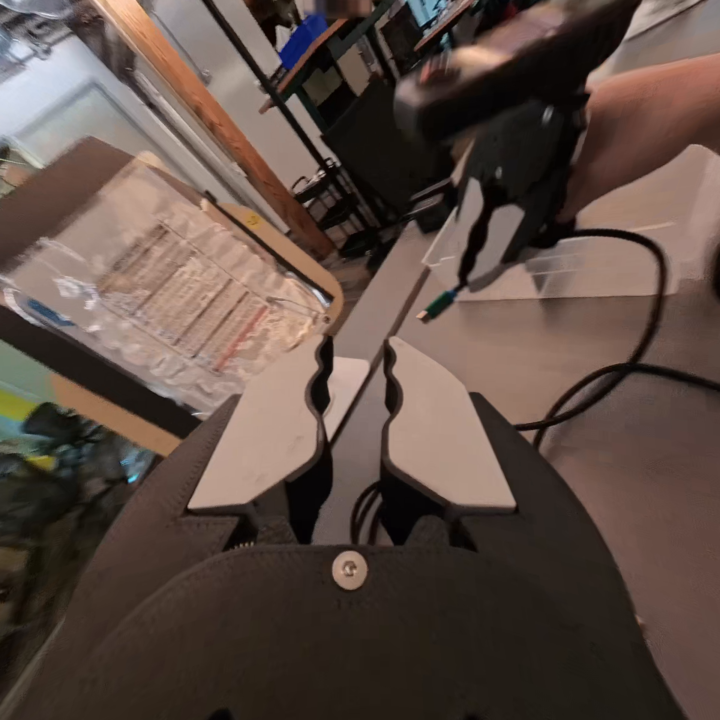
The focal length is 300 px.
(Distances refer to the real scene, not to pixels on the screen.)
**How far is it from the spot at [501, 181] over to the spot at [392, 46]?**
Roughly 519.3 centimeters

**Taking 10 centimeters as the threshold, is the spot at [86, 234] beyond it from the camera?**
Yes

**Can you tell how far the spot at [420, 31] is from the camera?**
Roughly 365.5 centimeters

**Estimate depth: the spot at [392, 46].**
Roughly 376.4 centimeters

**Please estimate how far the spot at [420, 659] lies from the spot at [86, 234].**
Roughly 49.4 centimeters

